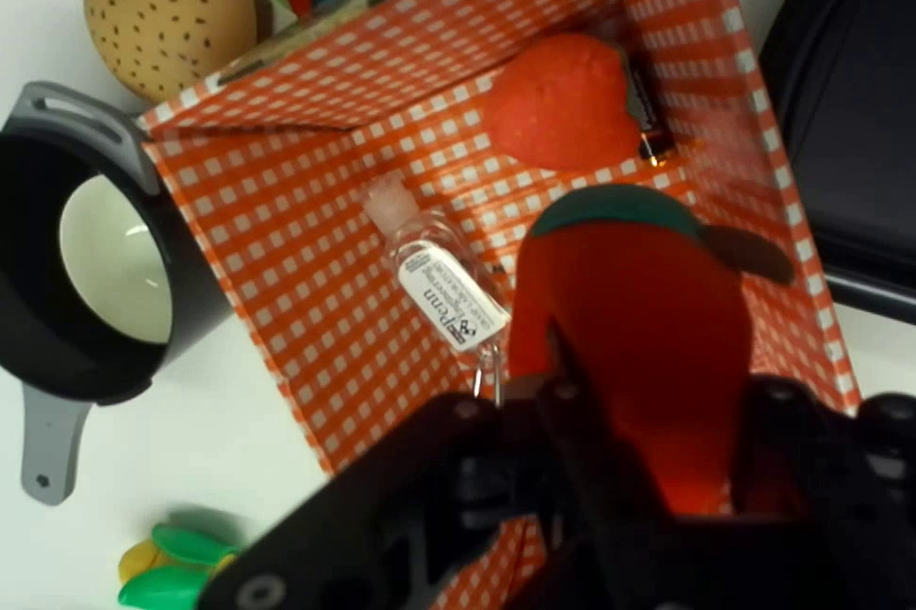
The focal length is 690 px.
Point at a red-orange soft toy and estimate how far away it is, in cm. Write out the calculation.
Position in the image: (558, 100)
Edge pixels: (484, 123), (627, 89)
Size in pixels = √((627 - 484)² + (123 - 89)²) = 147 px
Real size ≈ 5.0 cm
Distance from the camera = focal length × real size / size in pixels = 690 × 5.0 / 147 = 23.5 cm
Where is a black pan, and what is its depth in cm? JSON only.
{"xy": [45, 261], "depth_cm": 32.8}
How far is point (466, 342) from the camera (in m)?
0.31
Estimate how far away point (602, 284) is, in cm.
15.3
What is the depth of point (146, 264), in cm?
34.7
